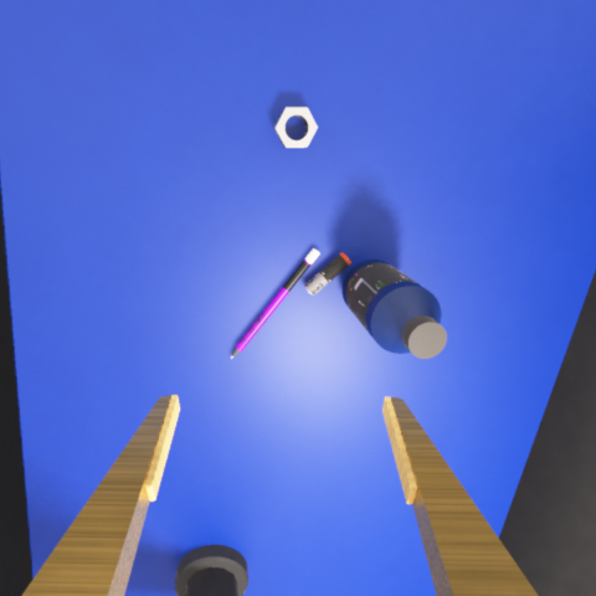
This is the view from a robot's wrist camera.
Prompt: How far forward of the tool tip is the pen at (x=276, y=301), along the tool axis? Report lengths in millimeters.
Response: ~265 mm

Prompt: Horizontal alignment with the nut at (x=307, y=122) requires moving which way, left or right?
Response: right

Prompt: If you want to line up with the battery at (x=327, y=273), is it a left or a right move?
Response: right

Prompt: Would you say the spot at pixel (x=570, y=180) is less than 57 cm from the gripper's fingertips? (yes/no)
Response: yes

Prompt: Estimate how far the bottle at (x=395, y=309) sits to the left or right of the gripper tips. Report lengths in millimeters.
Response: right by 91 mm

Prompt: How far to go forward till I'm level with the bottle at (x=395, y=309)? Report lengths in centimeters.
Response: ~18.8 cm

